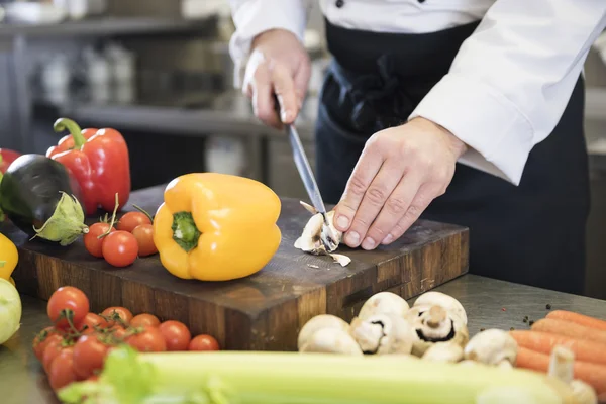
Question: The knife vs the white mushroom at (383, 334): is the first one farther from the camera? True or false?
Answer: true

Question: i need the depth for the jacket cuff at (481, 124)
[cm] Number only.
Answer: 107.4

Question: Does the gap between the lens and the yellow bell pepper at (216, 226) exceed 200 cm? True or false?
Answer: false

Question: How much distance separates the camera from the red bell pepper at (95, 164) in cm? Number only.
Answer: 116.7

Question: which one closer to camera, the point at (403, 237) or the point at (270, 70)?
Answer: point at (403, 237)

Question: Please report the distance between the lens and the point at (177, 190). [cm] Number only.
Answer: 96.0

